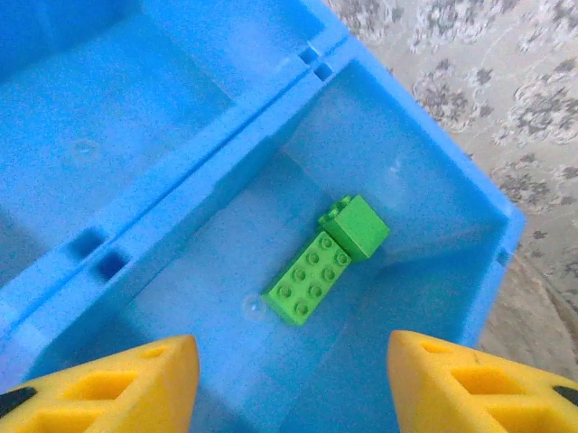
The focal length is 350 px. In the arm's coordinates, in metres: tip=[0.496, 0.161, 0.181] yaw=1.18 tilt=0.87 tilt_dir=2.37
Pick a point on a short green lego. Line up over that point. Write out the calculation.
Short green lego: pixel (361, 226)
Where the gripper would land: (197, 349)
Gap right in the picture ≈ 0.104 m
Gap up in the picture ≈ 0.082 m
Picture right, in the arm's axes = (cos(yaw), sin(yaw)) = (cos(1.18), sin(1.18)) = (0.381, 0.925)
Picture up, in the arm's axes = (-sin(yaw), cos(yaw)) = (-0.925, 0.381)
Move = gap right * picture right + gap up * picture up = 0.104 * (0.381, 0.925) + 0.082 * (-0.925, 0.381) = (-0.036, 0.127) m
Target = tip + move = (0.496, 0.161) + (-0.036, 0.127) = (0.460, 0.288) m
Length of the move = sqrt((-0.036)^2 + 0.127^2) = 0.132 m
Lined up already (within 0.02 m)? 0.132 >= 0.02, so no
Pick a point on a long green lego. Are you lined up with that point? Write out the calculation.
Long green lego: pixel (309, 277)
Where the gripper would land: (197, 349)
Gap right in the picture ≈ 0.068 m
Gap up in the picture ≈ 0.045 m
Picture right, in the arm's axes = (cos(yaw), sin(yaw)) = (cos(1.18), sin(1.18)) = (0.381, 0.925)
Picture up, in the arm's axes = (-sin(yaw), cos(yaw)) = (-0.925, 0.381)
Move = gap right * picture right + gap up * picture up = 0.068 * (0.381, 0.925) + 0.045 * (-0.925, 0.381) = (-0.016, 0.080) m
Target = tip + move = (0.496, 0.161) + (-0.016, 0.080) = (0.480, 0.241) m
Length of the move = sqrt((-0.016)^2 + 0.080^2) = 0.082 m
Lined up (within 0.02 m)? 0.082 >= 0.02, so no
